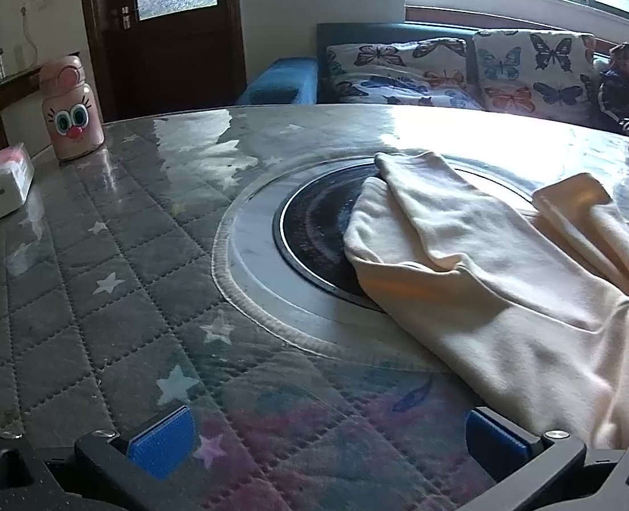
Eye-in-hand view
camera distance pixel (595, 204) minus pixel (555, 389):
14 cm
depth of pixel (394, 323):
24 cm
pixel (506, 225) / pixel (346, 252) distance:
14 cm
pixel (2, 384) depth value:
21 cm
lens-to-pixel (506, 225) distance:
32 cm
